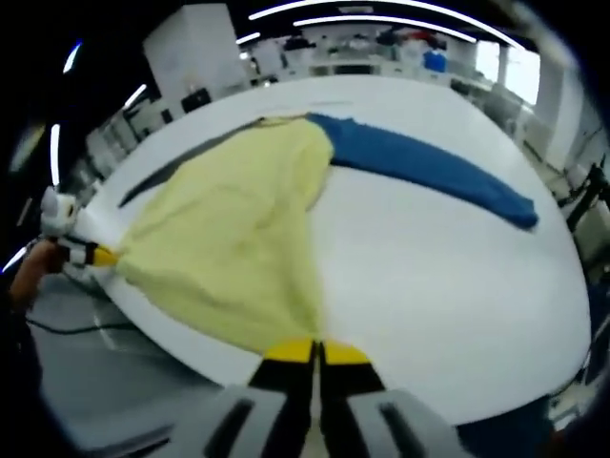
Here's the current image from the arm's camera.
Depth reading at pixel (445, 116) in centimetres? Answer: 32.3 centimeters
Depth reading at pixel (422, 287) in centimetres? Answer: 13.7 centimeters
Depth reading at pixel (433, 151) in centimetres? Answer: 23.6 centimeters
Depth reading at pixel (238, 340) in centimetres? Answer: 12.8 centimeters
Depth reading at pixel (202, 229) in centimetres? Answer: 19.8 centimeters
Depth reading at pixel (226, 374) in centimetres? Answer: 12.1 centimeters
